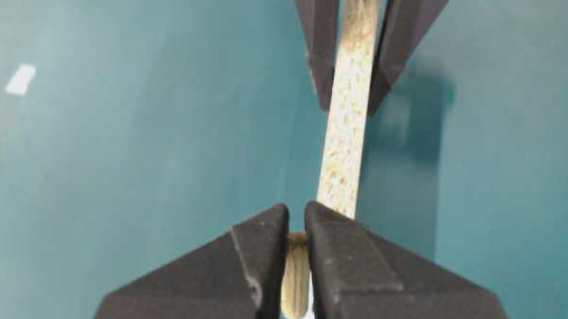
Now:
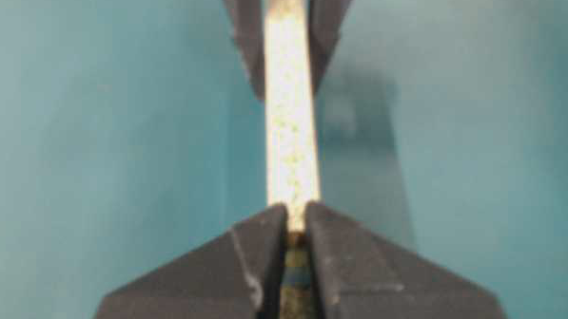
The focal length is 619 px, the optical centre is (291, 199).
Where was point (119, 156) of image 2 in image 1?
[176, 202]
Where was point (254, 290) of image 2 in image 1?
on the gripper
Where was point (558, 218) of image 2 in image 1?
[521, 308]
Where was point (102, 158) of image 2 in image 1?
[162, 202]
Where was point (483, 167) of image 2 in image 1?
[471, 252]
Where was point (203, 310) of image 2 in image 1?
on the gripper
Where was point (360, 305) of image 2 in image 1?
on the gripper
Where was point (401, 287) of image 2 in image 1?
on the gripper
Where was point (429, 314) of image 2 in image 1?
on the gripper
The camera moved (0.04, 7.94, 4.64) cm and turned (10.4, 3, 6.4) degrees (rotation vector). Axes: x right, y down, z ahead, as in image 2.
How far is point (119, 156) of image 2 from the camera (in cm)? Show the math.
In image 1: (176, 202)
Lens distortion: small
Without the rotation = (176, 202) rotated by (-10.4, -3, -6.4) degrees = (147, 331)
Parallax in y = 331 - 156 = 175 px
Pixels from centre = 331 - 199 = 132 px
Depth = (focal length * move down - pixels from centre * move ahead) / parallax = (619 * 7.94 - 132 * 4.64) / 175 = (4914.86 - 612.48) / 175 = 4302.38 / 175 = 24.6 cm
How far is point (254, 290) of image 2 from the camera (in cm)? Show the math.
In image 1: it moves with the camera, so can't triangulate
Estimated depth ~ 8.7 cm
